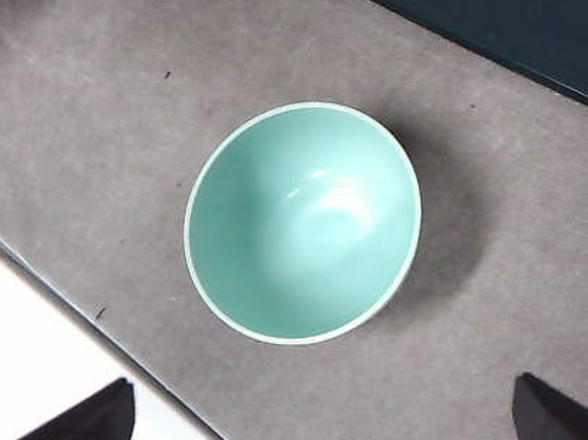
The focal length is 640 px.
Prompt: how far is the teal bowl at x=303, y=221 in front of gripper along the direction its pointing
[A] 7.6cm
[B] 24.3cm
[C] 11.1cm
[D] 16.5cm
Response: [B] 24.3cm

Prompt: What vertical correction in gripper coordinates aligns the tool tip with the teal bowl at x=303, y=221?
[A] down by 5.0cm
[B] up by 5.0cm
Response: [A] down by 5.0cm

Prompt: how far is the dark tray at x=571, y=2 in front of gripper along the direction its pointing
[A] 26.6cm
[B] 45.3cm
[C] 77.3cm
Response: [A] 26.6cm

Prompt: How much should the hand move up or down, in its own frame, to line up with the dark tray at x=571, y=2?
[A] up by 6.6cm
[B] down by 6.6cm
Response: [A] up by 6.6cm

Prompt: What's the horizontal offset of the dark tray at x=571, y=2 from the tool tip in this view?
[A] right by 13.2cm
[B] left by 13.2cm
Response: [A] right by 13.2cm

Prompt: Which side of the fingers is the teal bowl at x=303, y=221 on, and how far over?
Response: Left by 1.2cm.

